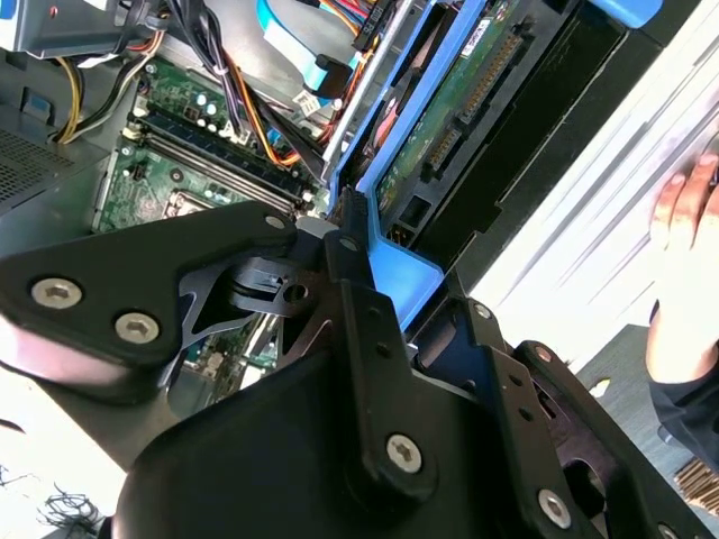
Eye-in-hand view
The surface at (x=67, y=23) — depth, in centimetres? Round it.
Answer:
23
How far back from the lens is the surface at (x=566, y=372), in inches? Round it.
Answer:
4
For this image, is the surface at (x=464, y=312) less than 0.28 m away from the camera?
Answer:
Yes.
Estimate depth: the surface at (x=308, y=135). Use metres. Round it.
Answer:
0.31
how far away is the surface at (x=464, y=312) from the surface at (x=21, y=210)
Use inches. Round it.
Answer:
12
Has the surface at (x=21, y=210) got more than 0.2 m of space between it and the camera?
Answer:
Yes.
